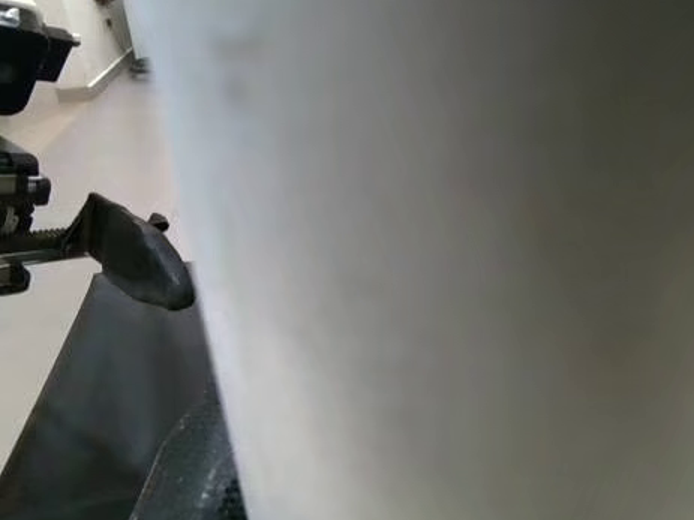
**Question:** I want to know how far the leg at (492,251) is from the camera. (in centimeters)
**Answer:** About 5 centimeters from the camera.

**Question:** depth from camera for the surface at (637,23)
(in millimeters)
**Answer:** The camera is 37 millimeters from the surface at (637,23).

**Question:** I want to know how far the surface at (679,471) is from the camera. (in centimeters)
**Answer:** Looks like 6 centimeters.

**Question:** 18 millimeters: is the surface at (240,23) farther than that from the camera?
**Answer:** yes

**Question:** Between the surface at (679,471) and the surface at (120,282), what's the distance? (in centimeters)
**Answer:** Straight line: 24 centimeters.

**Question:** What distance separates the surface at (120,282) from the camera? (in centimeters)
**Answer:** The depth is 26 centimeters.

